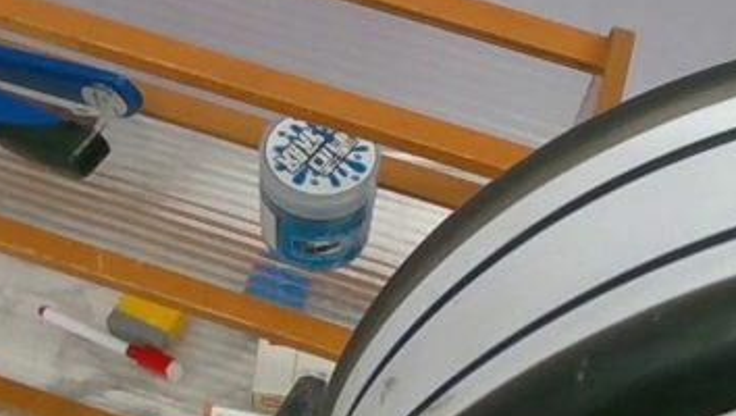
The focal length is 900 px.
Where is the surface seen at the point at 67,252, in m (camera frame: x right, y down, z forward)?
(-0.167, 0.026, 0.507)

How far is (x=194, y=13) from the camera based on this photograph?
0.456 metres

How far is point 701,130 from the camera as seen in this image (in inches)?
3.24

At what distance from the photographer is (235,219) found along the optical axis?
1.799ft

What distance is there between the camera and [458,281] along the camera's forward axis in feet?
0.295

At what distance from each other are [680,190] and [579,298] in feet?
0.044

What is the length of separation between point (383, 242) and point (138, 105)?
6.79 inches

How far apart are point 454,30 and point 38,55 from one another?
261mm

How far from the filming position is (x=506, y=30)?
1.477 feet

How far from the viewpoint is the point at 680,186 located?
0.254 ft

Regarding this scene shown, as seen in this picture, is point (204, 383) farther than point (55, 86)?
Yes

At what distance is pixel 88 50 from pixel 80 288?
297 mm

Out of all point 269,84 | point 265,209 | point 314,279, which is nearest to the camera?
point 269,84

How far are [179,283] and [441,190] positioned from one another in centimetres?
16.9

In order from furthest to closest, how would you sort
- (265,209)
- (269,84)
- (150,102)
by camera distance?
(150,102) → (265,209) → (269,84)

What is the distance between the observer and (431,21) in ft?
1.495

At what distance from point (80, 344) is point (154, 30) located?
0.283 metres

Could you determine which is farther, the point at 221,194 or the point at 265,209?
the point at 221,194

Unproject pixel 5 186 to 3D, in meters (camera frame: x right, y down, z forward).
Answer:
(-0.214, -0.012, 0.541)

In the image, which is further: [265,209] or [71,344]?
[71,344]

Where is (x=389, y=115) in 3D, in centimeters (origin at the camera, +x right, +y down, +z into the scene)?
(1.0, -4.1, 41.0)

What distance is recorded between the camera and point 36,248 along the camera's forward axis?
50.6 cm

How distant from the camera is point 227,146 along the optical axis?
585 millimetres
